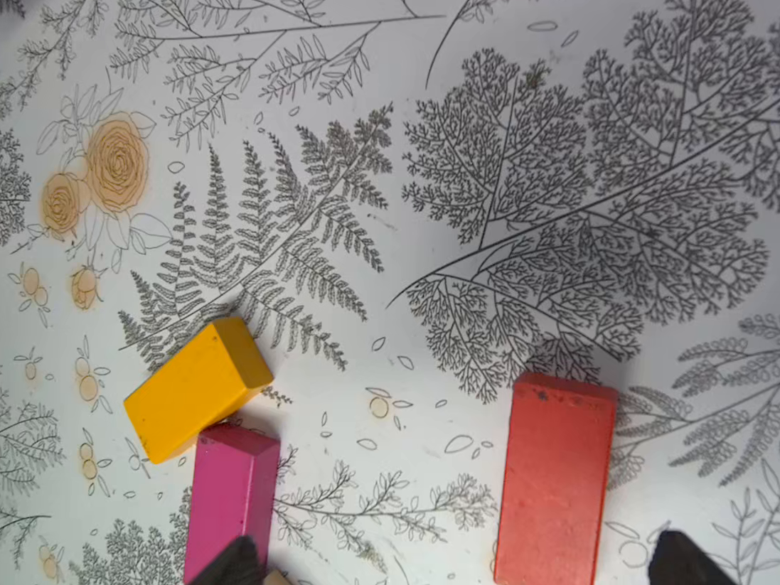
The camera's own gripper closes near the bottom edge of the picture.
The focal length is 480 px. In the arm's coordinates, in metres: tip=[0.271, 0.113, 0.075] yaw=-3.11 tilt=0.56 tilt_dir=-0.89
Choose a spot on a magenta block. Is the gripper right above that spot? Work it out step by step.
Magenta block: pixel (235, 455)
Spot straight below the gripper: (516, 465)
Gap right in the image ≈ -0.106 m
Gap up in the image ≈ -0.010 m, after correcting for the viewing angle (in raw pixels, the point is above the landing spot)
Image right, in the arm's axes = (cos(yaw), sin(yaw)) = (cos(-3.11), sin(-3.11)) = (-1.000, -0.032)
Image up, in the arm's axes = (-sin(yaw), cos(yaw)) = (0.032, -1.000)
Move = gap right × image right + gap up × image up = -0.106 × (-1.000, -0.032) + (-0.010) × (0.032, -1.000) = (0.106, 0.013) m
New position = tip + move = (0.271, 0.113) + (0.106, 0.013) = (0.377, 0.126) m
Distance to move = √(0.106² + 0.013²) = 0.107 m
Lined up (within 0.02 m)? 0.107 ≥ 0.02, so no
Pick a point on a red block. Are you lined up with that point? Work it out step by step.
Red block: pixel (562, 419)
Spot straight below the gripper: (516, 465)
Gap right in the image ≈ 0.014 m
Gap up in the image ≈ 0.015 m
Image right, in the arm's axes = (cos(yaw), sin(yaw)) = (cos(-3.11), sin(-3.11)) = (-1.000, -0.032)
Image up, in the arm's axes = (-sin(yaw), cos(yaw)) = (0.032, -1.000)
Move = gap right × image right + gap up × image up = 0.014 × (-1.000, -0.032) + 0.015 × (0.032, -1.000) = (-0.014, -0.015) m
New position = tip + move = (0.271, 0.113) + (-0.014, -0.015) = (0.257, 0.098) m
Distance to move = √((-0.014)² + (-0.015)²) = 0.021 m
Lined up (within 0.02 m)? 0.021 ≥ 0.02, so no
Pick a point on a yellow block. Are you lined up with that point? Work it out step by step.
Yellow block: pixel (216, 372)
Spot straight below the gripper: (516, 465)
Gap right in the image ≈ -0.114 m
Gap up in the image ≈ 0.019 m
Image right, in the arm's axes = (cos(yaw), sin(yaw)) = (cos(-3.11), sin(-3.11)) = (-1.000, -0.032)
Image up, in the arm's axes = (-sin(yaw), cos(yaw)) = (0.032, -1.000)
Move = gap right × image right + gap up × image up = -0.114 × (-1.000, -0.032) + 0.019 × (0.032, -1.000) = (0.115, -0.015) m
New position = tip + move = (0.271, 0.113) + (0.115, -0.015) = (0.386, 0.098) m
Distance to move = √(0.115² + (-0.015)²) = 0.116 m
Lined up (within 0.02 m)? 0.116 ≥ 0.02, so no
